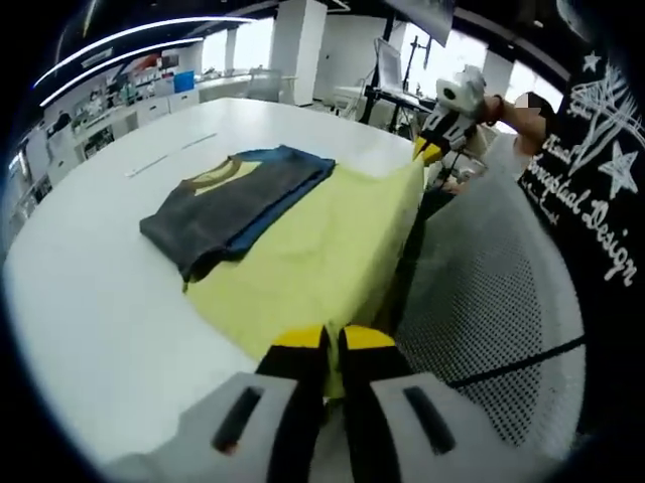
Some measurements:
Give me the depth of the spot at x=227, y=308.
roughly 18.2 cm

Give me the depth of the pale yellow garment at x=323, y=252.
roughly 24.7 cm

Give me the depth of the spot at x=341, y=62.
roughly 354.7 cm

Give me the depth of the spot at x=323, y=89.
roughly 411.7 cm

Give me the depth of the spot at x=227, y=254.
roughly 22.6 cm

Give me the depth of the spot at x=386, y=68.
roughly 67.0 cm

